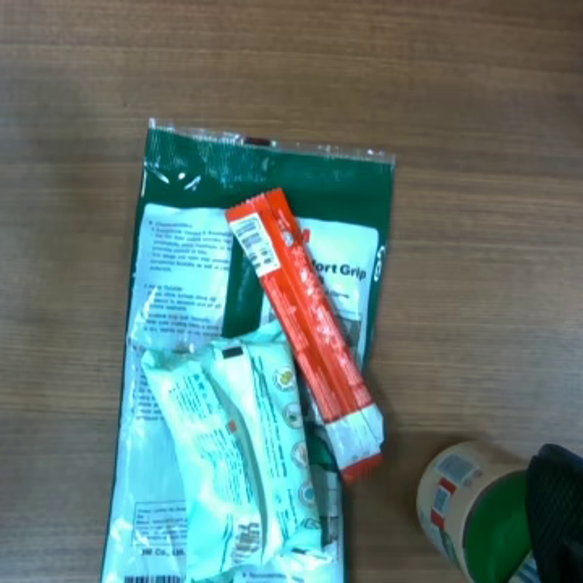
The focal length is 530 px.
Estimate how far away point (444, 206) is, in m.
0.309
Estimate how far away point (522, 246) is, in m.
0.311
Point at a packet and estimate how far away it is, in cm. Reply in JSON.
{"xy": [225, 394], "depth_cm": 25.6}
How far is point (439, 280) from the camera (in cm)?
30.7
